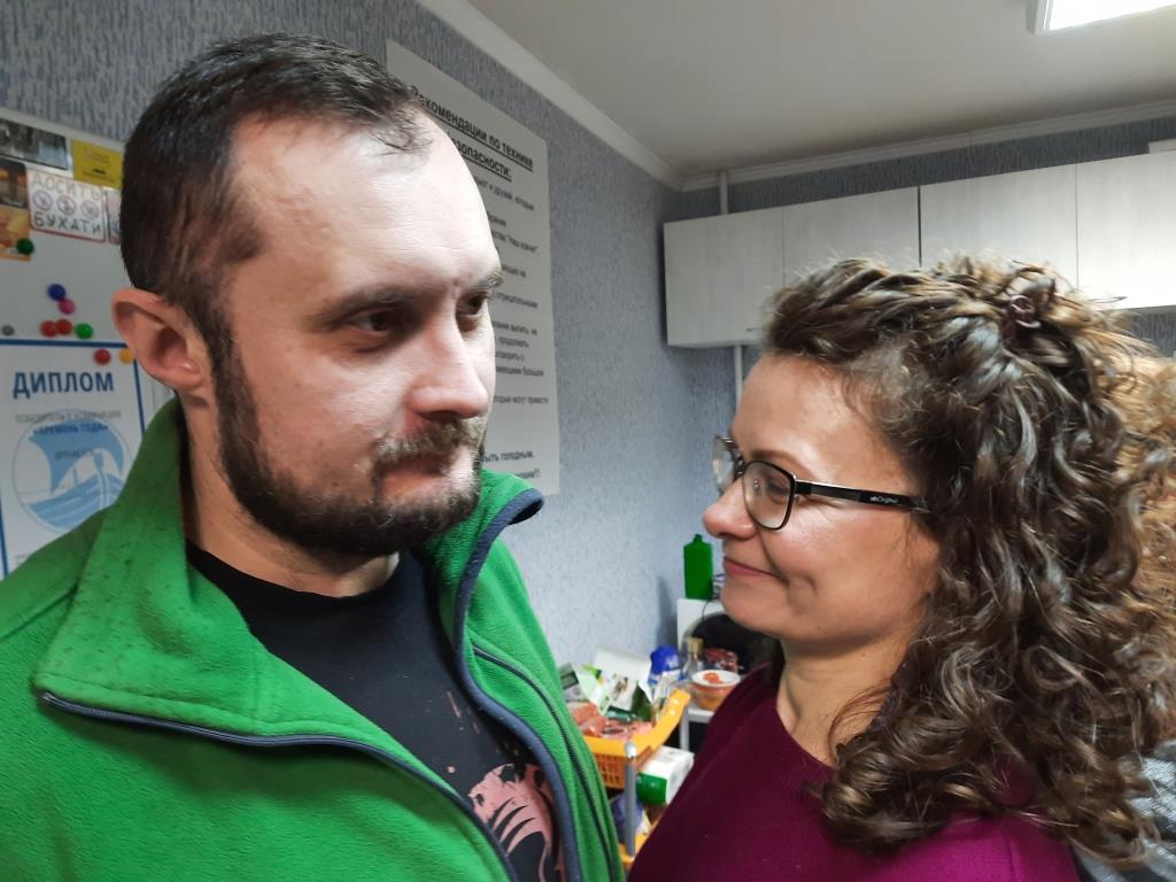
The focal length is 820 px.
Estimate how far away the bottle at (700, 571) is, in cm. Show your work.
Endpoints: (697, 533), (699, 600)
Actual size ≈ 21.3 cm
Size in pixels = √((699 − 697)² + (600 − 533)²) = 67 px
Depth = focal length × actual size / size in pixels = 820 × 21.3 / 67 = 260.7 cm
